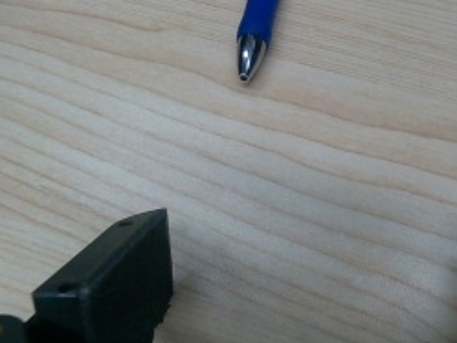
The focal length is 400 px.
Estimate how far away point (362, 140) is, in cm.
12.4
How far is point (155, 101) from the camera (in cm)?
13.1
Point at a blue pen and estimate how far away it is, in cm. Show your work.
Location: (254, 35)
Edge pixels: (237, 34), (268, 40)
Span in the image = sqrt((268 - 237)^2 + (40 - 34)^2) = 32 px
Actual span: about 1.1 cm
Depth = focal length * actual span / span in the image = 400 * 1.1 / 32 = 13.8 cm
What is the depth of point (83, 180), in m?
0.118
